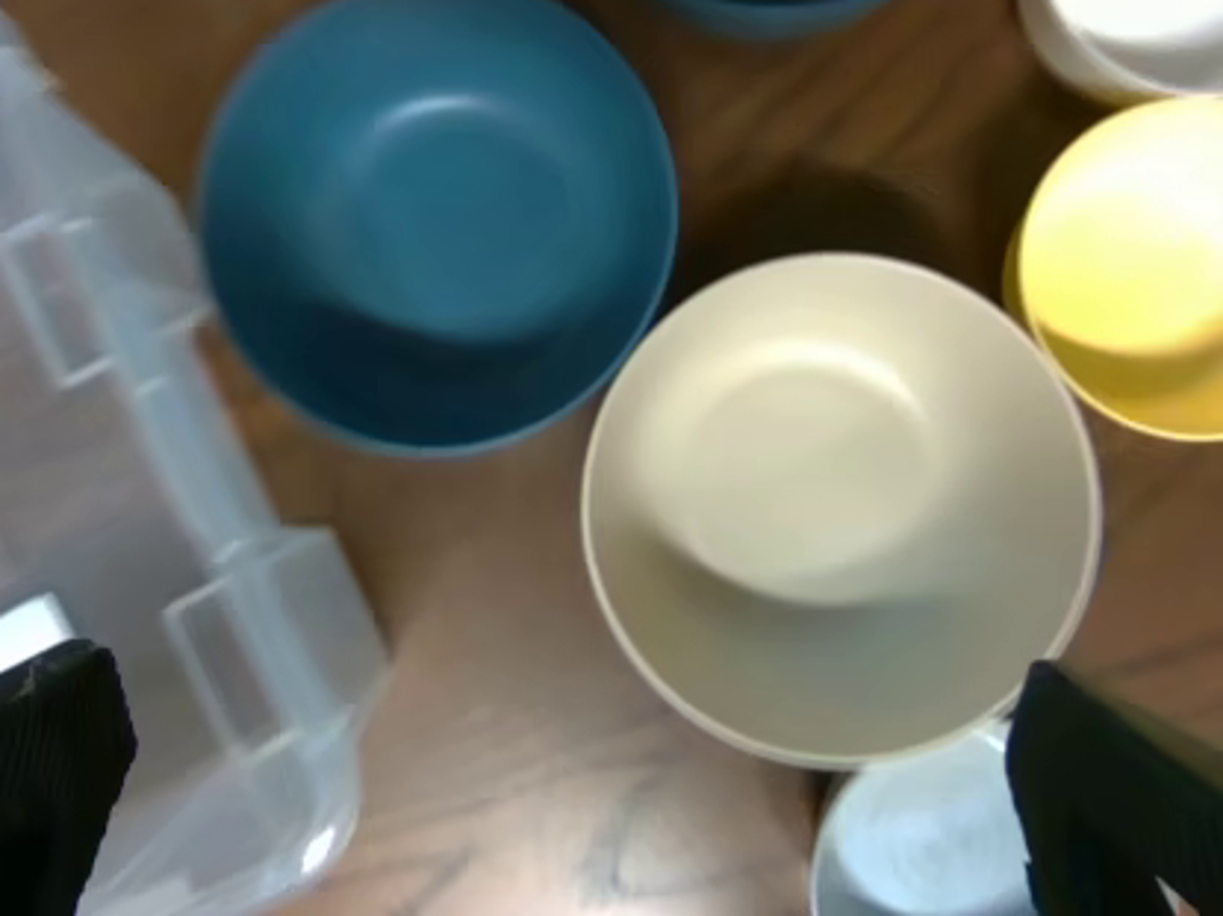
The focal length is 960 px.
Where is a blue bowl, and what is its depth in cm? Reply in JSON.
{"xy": [434, 198], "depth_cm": 39.5}
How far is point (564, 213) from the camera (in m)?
0.391
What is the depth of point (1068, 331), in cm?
37.3
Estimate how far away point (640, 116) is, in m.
0.331
